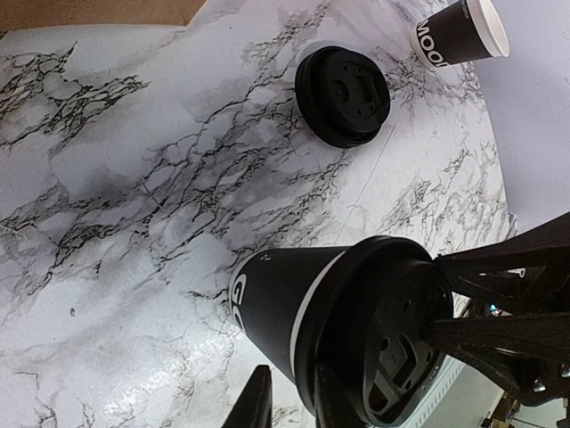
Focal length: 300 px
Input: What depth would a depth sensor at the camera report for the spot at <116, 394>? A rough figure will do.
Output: Estimated at 15 cm.
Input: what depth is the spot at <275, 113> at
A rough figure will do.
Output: Somewhere near 21 cm.
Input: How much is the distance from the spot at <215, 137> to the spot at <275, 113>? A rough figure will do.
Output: I'd say 5 cm.
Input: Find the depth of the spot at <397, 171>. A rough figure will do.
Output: 29 cm from the camera.
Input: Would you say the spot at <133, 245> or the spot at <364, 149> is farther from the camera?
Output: The spot at <364, 149> is further away.
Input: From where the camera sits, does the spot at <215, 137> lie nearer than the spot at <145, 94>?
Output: No.
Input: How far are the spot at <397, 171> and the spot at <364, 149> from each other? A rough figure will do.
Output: Straight line: 5 cm.
